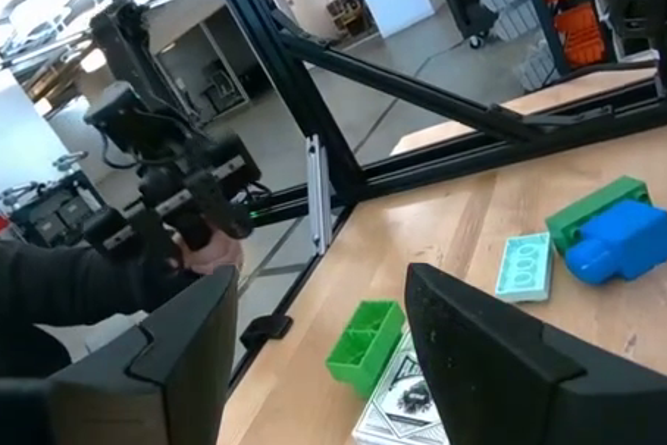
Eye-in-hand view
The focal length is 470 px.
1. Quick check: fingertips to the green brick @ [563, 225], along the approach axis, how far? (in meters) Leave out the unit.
0.204
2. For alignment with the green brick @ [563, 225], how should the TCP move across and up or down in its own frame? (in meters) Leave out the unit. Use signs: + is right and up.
[0.190, -0.075]
